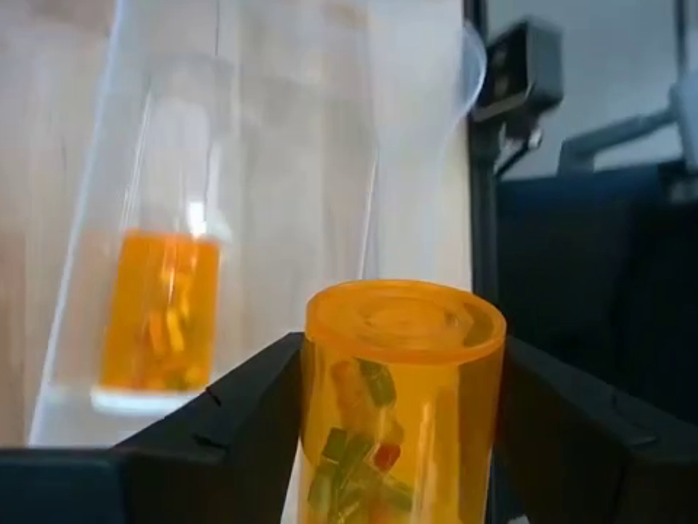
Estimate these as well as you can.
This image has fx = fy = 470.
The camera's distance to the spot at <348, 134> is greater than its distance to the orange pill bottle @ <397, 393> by 18.5 centimetres.
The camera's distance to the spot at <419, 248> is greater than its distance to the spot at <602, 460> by 21.3 centimetres.
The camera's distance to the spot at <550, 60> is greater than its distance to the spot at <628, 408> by 19.0 centimetres.
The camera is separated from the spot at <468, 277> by 28.8 centimetres.
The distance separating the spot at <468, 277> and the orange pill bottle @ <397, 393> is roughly 22.3 centimetres.
